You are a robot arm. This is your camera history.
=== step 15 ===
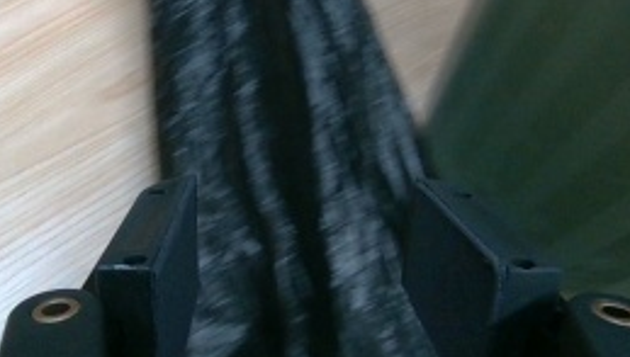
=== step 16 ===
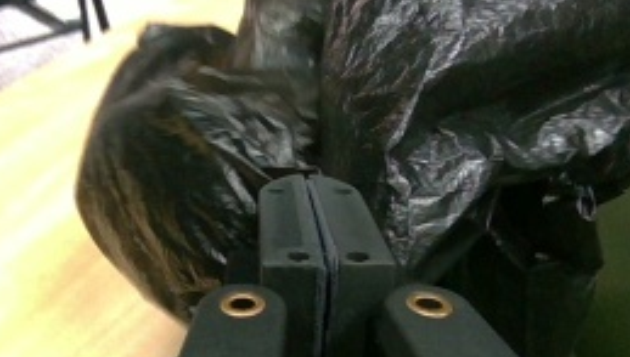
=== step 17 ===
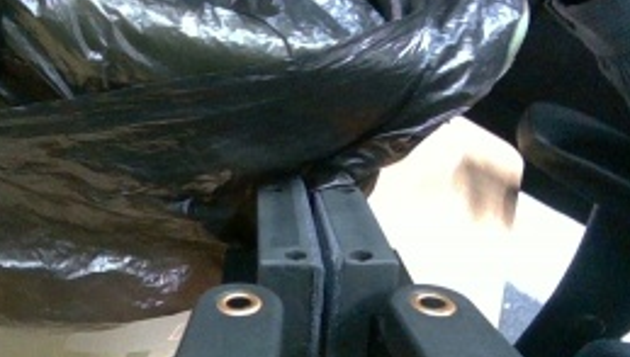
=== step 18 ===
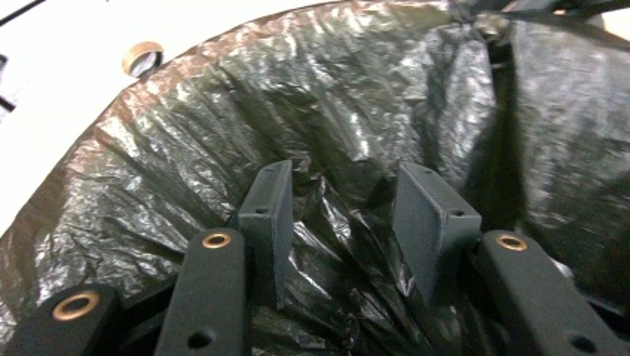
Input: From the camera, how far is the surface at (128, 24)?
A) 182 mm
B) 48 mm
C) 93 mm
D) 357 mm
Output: D
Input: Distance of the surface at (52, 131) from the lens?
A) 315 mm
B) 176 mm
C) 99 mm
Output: A
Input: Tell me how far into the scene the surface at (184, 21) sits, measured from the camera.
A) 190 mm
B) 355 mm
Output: B
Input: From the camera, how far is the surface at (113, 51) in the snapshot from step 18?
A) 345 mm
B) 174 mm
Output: A
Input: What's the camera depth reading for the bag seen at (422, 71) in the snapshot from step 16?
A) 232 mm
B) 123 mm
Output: B
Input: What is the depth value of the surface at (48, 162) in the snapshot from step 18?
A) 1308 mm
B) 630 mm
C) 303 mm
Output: C
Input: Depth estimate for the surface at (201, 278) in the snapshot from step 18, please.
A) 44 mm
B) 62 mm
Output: B
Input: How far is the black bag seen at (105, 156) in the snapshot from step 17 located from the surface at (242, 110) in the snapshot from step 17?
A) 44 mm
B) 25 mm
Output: B
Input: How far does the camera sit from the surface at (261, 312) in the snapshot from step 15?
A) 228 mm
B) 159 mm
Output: B
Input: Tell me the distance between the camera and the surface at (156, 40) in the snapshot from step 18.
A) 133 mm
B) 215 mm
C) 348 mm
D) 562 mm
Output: C
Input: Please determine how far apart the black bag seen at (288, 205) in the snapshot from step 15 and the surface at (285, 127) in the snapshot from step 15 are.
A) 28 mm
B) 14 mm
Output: A
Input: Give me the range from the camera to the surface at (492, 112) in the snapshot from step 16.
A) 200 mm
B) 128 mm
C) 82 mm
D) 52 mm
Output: B
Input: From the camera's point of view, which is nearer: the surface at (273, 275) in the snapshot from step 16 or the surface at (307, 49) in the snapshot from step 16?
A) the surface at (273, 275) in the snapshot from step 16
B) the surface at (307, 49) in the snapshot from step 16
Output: A
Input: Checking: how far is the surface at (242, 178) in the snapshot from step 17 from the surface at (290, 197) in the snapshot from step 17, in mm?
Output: 10 mm.
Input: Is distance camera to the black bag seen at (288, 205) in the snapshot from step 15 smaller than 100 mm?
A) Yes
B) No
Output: B
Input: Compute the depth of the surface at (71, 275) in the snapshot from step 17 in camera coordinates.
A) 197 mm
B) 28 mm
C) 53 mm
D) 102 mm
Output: D
